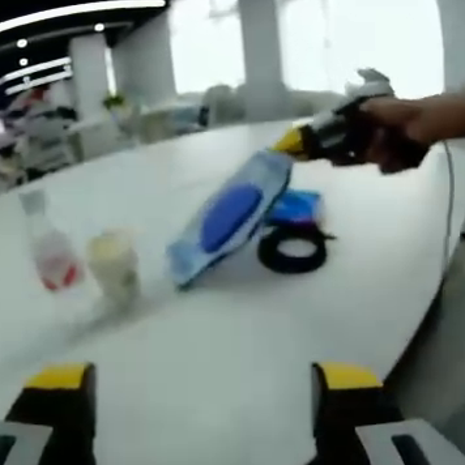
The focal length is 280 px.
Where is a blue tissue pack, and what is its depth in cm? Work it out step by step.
Pixel: (233, 214)
Edges: (173, 276), (290, 158)
Apparent size = √((290 - 173)² + (276 - 158)²) = 166 px
Actual size ≈ 22.0 cm
Distance = focal length · actual size / apparent size = 280 · 22.0 / 166 = 37.1 cm
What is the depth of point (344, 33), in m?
1.72
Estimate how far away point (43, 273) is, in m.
0.27
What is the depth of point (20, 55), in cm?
385.4
